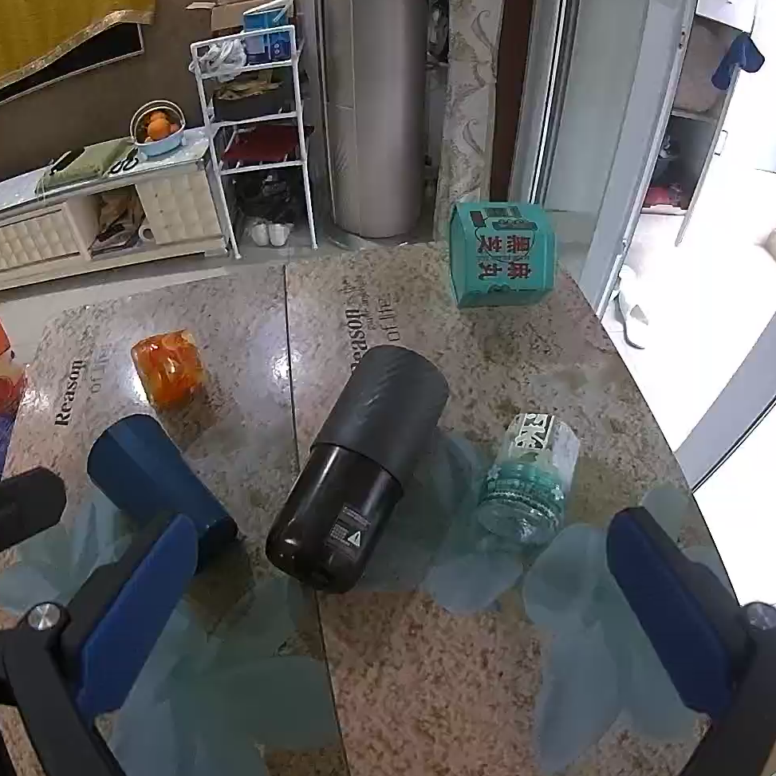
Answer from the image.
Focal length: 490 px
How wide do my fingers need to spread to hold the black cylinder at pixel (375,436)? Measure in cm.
I'd estimate 7.0 centimetres.
